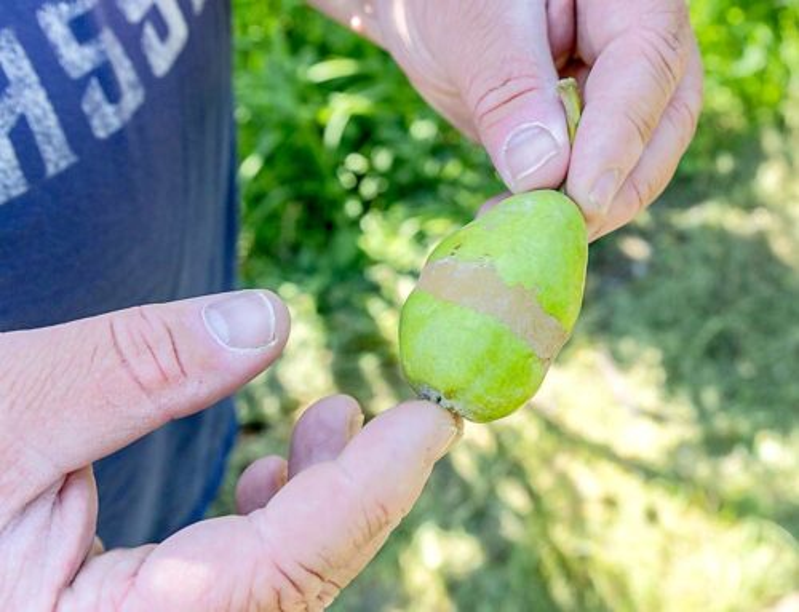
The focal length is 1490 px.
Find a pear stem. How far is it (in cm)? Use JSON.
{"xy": [571, 104], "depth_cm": 40.9}
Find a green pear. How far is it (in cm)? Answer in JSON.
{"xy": [496, 306], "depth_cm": 36.8}
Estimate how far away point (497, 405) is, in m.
0.37
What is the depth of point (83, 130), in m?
0.40
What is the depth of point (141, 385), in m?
0.34
